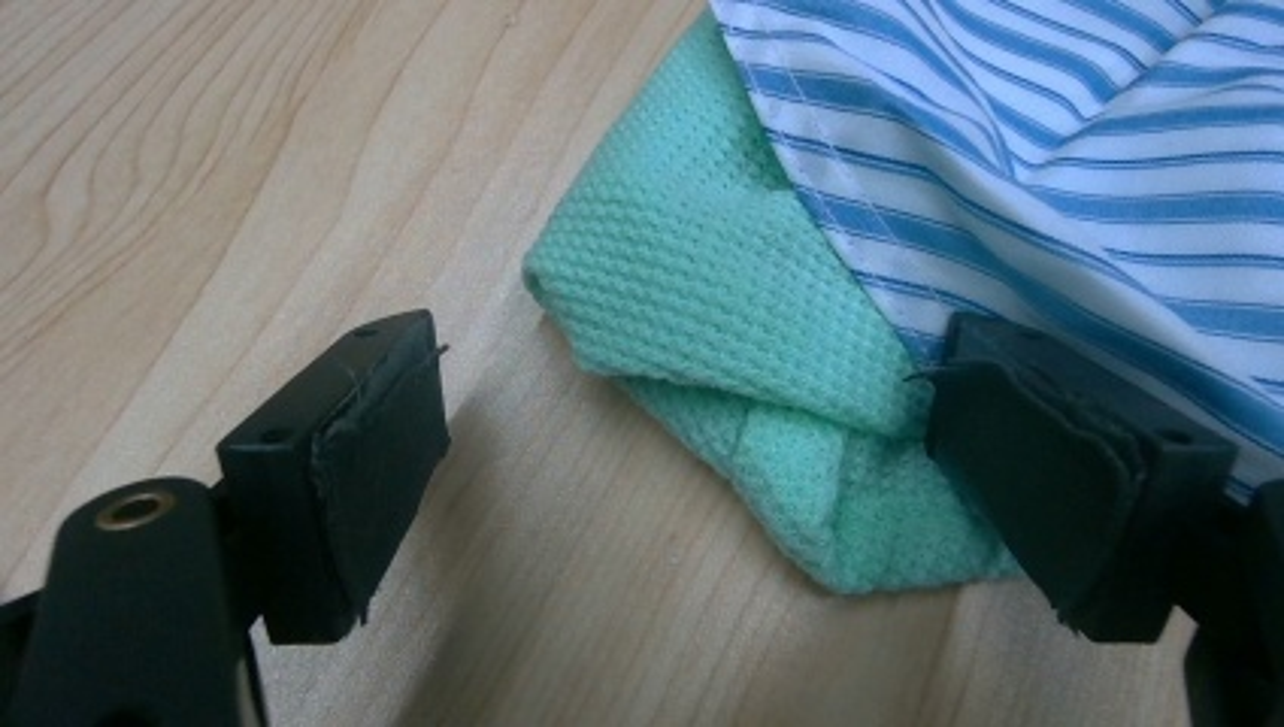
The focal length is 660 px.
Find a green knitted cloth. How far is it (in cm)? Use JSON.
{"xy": [701, 295], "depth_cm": 8.2}
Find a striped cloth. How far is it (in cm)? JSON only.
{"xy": [1028, 143], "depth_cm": 10.1}
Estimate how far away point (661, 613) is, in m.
0.092
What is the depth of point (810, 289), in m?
0.083
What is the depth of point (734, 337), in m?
0.081
